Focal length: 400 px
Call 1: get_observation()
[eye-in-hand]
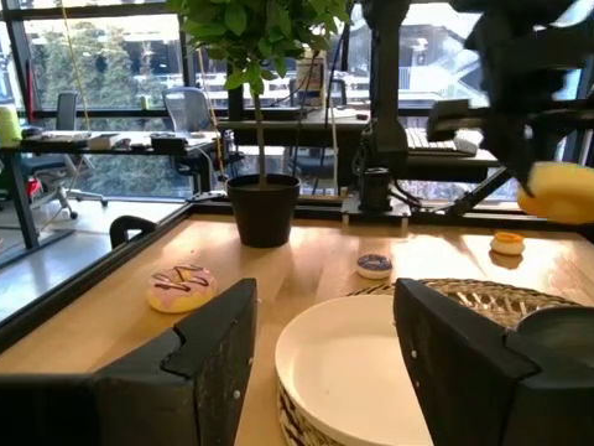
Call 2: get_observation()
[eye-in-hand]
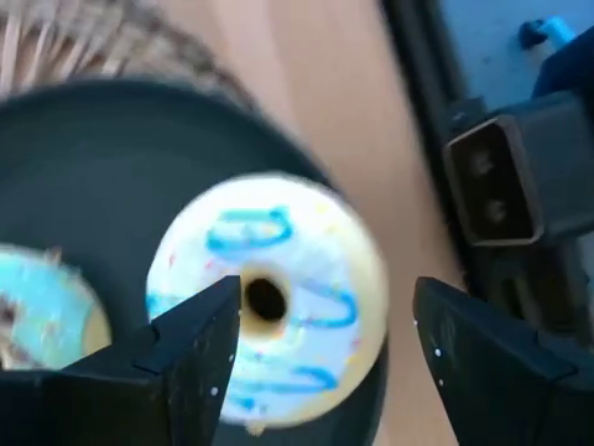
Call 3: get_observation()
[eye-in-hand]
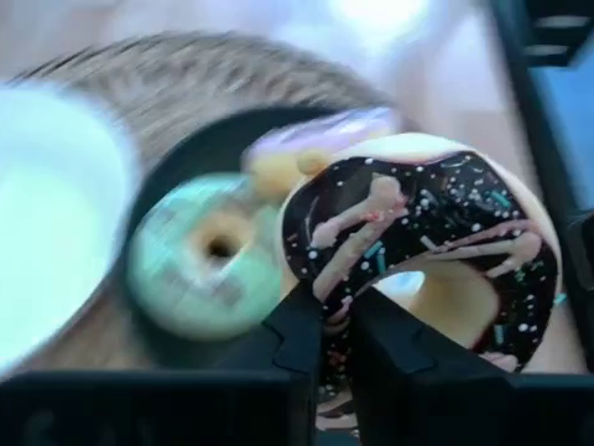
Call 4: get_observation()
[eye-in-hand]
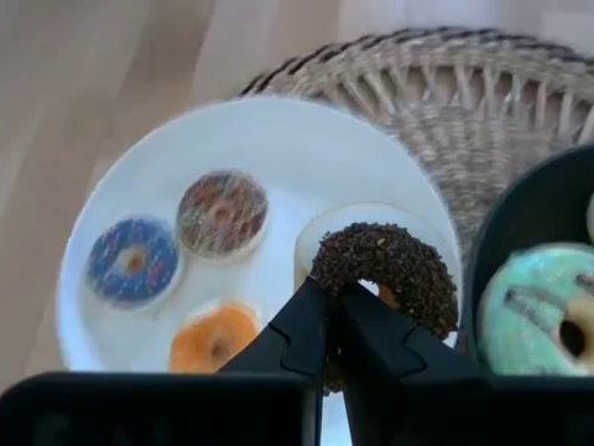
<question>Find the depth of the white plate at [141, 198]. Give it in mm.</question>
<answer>The camera sees the white plate at [141, 198] at a depth of 196 millimeters.</answer>
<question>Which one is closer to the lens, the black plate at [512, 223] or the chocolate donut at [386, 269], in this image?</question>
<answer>Between the black plate at [512, 223] and the chocolate donut at [386, 269], the one more in the foreground is the chocolate donut.</answer>
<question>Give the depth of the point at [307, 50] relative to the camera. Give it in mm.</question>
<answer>Looking through the camera, the point at [307, 50] is about 251 millimeters away.</answer>
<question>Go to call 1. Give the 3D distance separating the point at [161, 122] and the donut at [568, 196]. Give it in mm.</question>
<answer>The vector from the point at [161, 122] to the donut at [568, 196] has a length of 3096 millimeters.</answer>
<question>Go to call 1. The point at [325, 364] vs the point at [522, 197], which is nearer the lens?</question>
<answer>Checking the point at [325, 364] against the point at [522, 197], the one with less depth is the point at [325, 364].</answer>
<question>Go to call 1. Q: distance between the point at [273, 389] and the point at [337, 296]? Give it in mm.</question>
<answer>The distance of the point at [273, 389] from the point at [337, 296] is about 167 millimeters.</answer>
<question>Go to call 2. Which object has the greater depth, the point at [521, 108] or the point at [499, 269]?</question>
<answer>Between the point at [499, 269] and the point at [521, 108], the one that lies farther from the camera is the point at [499, 269].</answer>
